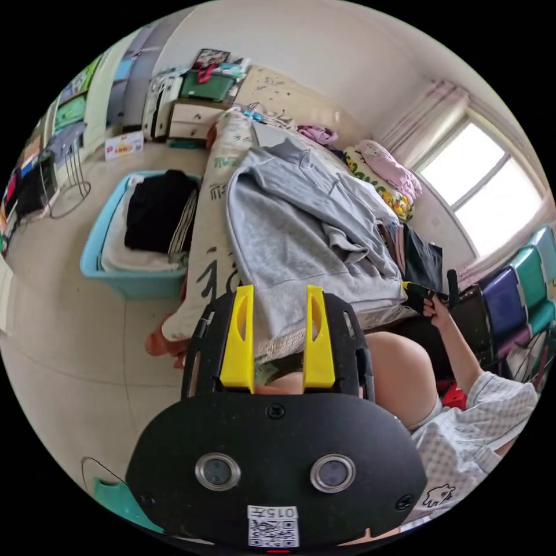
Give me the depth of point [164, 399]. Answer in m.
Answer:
I'd estimate 0.459 metres.
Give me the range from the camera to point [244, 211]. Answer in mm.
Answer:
I'd estimate 340 millimetres.
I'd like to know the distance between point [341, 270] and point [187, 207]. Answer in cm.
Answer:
It's about 64.5 centimetres.
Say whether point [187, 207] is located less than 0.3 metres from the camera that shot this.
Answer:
No
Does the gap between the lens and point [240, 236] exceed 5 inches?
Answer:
Yes
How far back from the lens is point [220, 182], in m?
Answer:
I'd estimate 0.391 metres.
